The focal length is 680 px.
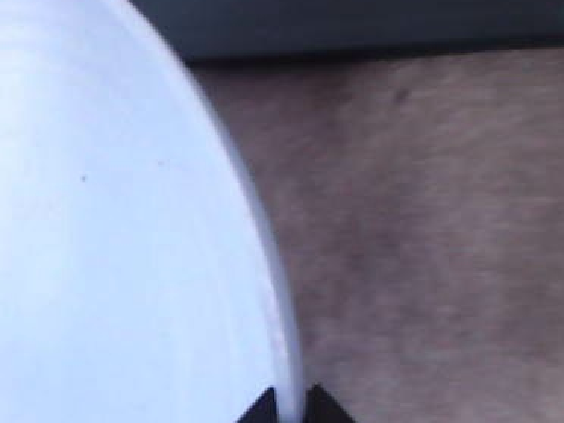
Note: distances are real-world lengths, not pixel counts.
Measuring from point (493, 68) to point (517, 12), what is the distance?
1.8 cm

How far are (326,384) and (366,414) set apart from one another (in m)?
0.018

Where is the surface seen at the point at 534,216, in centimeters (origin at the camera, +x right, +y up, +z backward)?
(7.7, -0.1, -20.9)

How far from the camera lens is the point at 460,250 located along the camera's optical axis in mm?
220

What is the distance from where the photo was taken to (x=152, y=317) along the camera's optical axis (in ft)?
0.492

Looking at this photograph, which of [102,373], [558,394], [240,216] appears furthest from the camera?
[558,394]

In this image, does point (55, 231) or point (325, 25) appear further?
point (325, 25)

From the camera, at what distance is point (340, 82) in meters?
0.256

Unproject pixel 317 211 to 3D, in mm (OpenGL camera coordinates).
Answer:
(13, 0, -252)

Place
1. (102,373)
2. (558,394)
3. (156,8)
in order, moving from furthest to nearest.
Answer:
1. (156,8)
2. (558,394)
3. (102,373)

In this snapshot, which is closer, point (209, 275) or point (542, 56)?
point (209, 275)

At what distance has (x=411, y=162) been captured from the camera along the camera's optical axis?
0.770ft

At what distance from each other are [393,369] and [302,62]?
121 mm

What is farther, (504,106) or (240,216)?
(504,106)

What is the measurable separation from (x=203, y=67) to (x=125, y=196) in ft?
0.503

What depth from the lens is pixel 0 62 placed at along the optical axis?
0.167 metres

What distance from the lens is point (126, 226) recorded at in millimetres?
152

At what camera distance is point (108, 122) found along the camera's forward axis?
15.0cm

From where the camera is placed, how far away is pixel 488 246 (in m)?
0.215

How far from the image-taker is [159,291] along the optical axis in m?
0.148

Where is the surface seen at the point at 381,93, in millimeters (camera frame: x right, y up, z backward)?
(35, 42, -246)

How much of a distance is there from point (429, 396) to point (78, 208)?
12.4 centimetres
